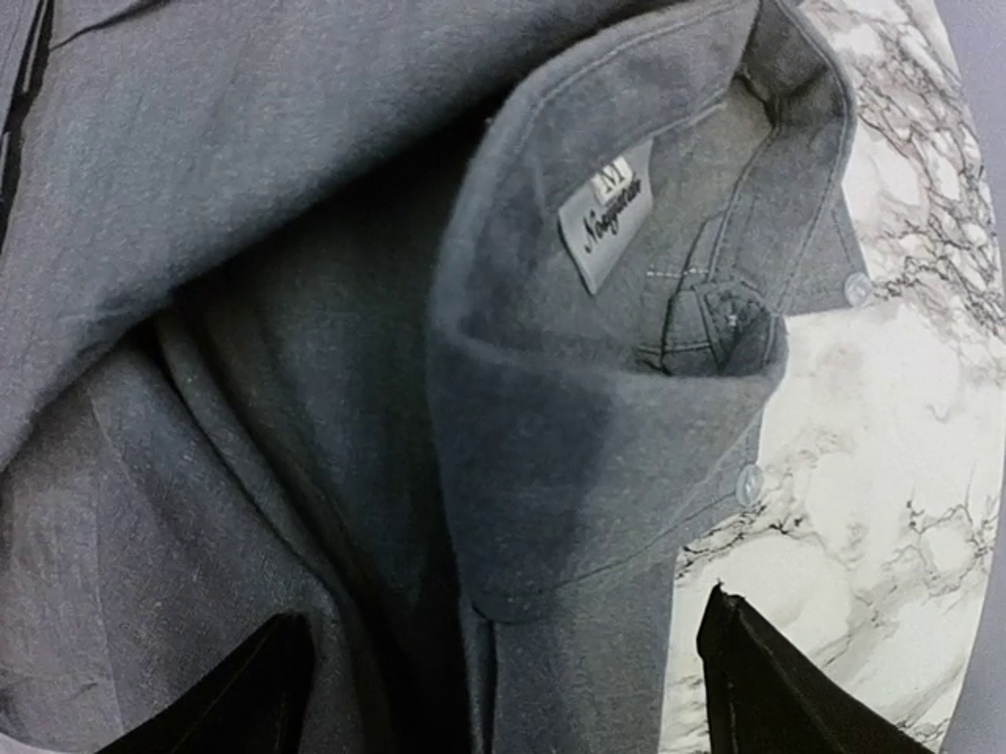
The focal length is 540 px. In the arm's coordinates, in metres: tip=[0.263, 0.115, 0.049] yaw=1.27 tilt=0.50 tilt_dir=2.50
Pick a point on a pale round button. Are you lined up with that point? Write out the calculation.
Pale round button: at (748, 479)
Where the gripper would land: (483, 618)
Error right in the image ≈ 0.085 m
Error up in the image ≈ 0.021 m
Image right, in the arm's axes = (cos(yaw), sin(yaw)) = (cos(1.27), sin(1.27)) = (0.296, 0.955)
Image up, in the arm's axes = (-sin(yaw), cos(yaw)) = (-0.955, 0.296)
Move = error right × image right + error up × image up = 0.085 × (0.296, 0.955) + 0.021 × (-0.955, 0.296) = (0.005, 0.087) m
Target = tip + move = (0.263, 0.115) + (0.005, 0.087) = (0.268, 0.202) m
Length of the move = √(0.005² + 0.087²) = 0.087 m
Lined up (within 0.02 m)? 0.087 ≥ 0.02, so no
